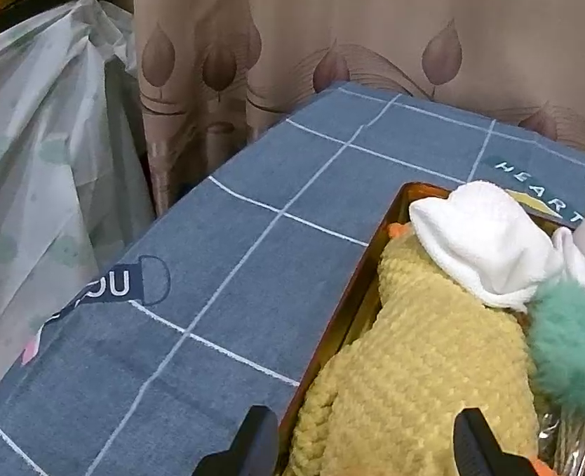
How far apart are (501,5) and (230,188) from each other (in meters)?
0.366

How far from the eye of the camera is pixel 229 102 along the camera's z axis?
705 millimetres

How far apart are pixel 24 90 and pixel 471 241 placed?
0.641m

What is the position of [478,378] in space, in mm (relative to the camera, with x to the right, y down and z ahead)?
(71, 53, 148)

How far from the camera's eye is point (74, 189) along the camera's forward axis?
0.592 metres

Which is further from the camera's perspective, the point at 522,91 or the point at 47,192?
the point at 47,192

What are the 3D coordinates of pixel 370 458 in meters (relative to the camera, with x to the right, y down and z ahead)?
(0.028, 0.083, 0.145)

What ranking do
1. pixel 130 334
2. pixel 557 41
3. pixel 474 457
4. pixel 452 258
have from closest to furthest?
pixel 474 457, pixel 452 258, pixel 130 334, pixel 557 41

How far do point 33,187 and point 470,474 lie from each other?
671mm

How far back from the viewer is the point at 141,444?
0.208m

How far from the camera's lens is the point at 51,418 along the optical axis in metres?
0.215

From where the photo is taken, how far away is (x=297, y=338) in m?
0.260

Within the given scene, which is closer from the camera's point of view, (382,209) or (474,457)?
(474,457)

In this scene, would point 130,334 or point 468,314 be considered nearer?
point 468,314

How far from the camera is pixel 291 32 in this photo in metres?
0.532

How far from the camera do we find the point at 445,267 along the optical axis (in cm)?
20.7

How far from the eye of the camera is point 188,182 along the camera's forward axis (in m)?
0.750

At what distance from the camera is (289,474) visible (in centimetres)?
18.1

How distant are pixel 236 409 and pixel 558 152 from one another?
1.467 feet

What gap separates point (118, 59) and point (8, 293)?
0.406 m

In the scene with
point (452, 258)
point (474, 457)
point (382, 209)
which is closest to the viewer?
point (474, 457)

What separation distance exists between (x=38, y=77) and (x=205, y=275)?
491 millimetres

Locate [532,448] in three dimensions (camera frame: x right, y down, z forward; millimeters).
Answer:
(90, 79, 131)
